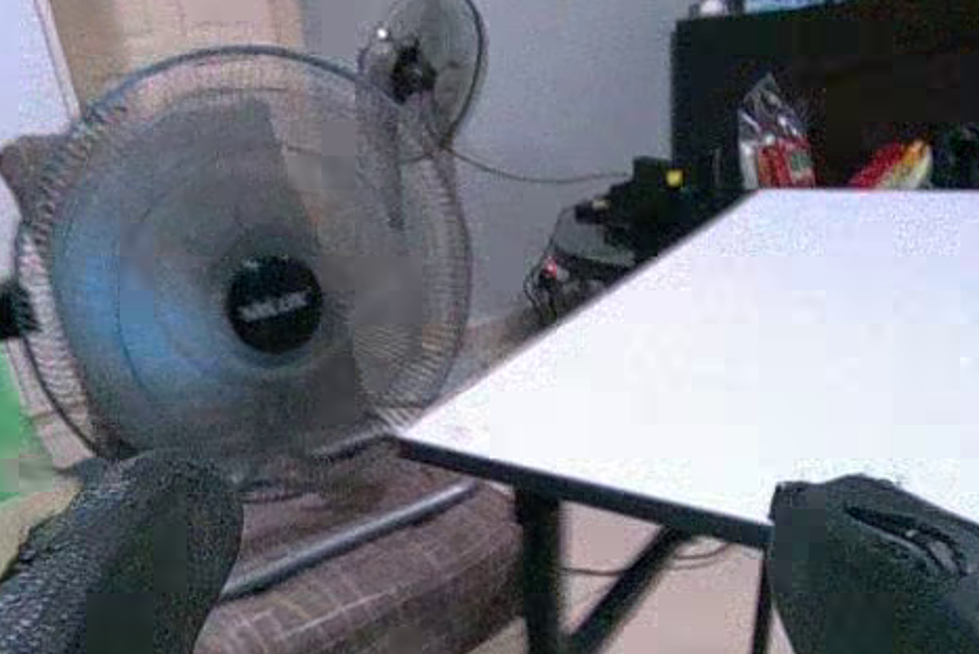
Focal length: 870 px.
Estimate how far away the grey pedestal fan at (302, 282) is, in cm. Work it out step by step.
True size ≈ 42.1 cm
Edges: (35, 204), (462, 330)
Apparent size = √((462 − 35)² + (330 − 204)²) = 445 px
Depth = focal length × true size / apparent size = 870 × 42.1 / 445 = 82.3 cm
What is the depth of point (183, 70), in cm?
74.3
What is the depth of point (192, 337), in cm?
77.3
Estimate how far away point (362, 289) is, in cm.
83.3
